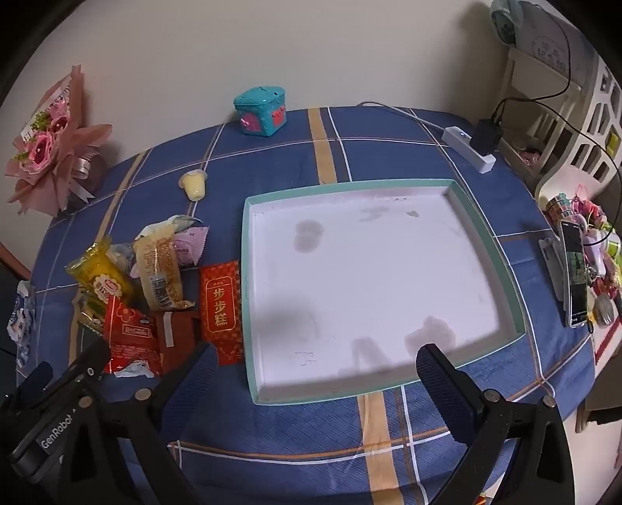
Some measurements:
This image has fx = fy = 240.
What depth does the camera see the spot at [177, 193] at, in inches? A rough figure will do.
13 inches, roughly.
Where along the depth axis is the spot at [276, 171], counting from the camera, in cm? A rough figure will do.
I'd say 34 centimetres.
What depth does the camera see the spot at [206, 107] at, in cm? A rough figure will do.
Approximately 40 centimetres.
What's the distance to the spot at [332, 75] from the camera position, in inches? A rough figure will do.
About 15 inches from the camera.
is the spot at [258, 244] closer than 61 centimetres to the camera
Yes
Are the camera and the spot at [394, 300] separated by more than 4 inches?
Yes
